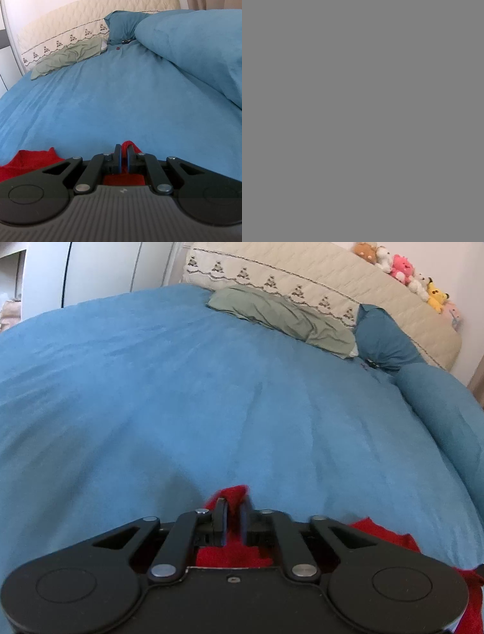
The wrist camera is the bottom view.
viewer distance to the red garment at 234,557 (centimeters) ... 15.0
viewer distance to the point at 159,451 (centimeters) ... 23.0
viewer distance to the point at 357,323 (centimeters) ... 109.0
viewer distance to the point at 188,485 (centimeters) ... 21.3
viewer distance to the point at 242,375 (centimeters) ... 42.5
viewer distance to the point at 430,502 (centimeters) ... 32.4
